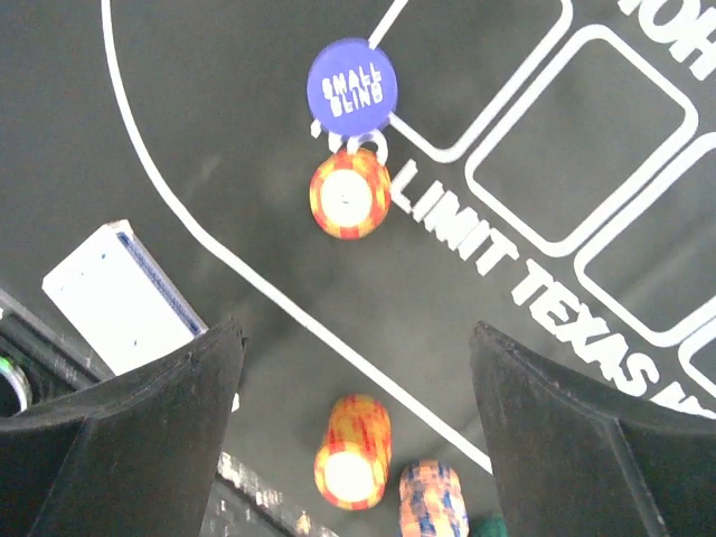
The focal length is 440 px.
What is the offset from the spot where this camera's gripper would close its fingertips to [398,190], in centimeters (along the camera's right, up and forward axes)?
(2.4, 6.5, 9.2)

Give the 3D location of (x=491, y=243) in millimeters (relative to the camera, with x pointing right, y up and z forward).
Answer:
(73, 16, 241)

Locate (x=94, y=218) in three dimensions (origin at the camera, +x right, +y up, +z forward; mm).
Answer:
(-170, 35, 281)

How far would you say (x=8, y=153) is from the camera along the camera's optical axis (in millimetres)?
277

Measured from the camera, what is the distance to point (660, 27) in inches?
7.81

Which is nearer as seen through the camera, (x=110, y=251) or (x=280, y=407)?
(x=110, y=251)

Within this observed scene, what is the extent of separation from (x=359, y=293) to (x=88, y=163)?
18.6 cm

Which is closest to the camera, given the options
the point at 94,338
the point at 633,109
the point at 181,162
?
the point at 633,109

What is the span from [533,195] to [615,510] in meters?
0.189

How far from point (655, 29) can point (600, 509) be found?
220 mm

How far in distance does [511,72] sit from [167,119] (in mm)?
191

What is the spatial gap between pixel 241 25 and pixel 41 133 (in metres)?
0.147

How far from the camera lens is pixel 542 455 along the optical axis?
0.298 ft

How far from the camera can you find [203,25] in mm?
234

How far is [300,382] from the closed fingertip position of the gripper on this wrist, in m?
0.156

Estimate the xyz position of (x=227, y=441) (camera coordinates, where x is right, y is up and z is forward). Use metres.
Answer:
(-0.095, -0.122, 0.317)

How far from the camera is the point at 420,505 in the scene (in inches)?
10.40

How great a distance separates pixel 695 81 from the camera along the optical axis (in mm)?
202

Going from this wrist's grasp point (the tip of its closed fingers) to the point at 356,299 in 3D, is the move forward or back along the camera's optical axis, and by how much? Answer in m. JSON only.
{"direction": "forward", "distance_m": 0.117}

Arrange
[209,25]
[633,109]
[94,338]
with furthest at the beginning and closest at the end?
[94,338], [209,25], [633,109]

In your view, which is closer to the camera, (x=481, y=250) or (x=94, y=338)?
(x=481, y=250)

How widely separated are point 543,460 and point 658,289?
190 mm

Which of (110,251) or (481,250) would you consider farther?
(110,251)

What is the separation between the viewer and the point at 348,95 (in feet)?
0.751

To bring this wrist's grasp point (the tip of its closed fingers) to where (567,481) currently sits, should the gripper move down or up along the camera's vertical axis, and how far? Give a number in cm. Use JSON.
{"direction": "down", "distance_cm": 1.8}

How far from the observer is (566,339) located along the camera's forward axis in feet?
0.820

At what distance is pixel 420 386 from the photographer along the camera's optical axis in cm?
27.6
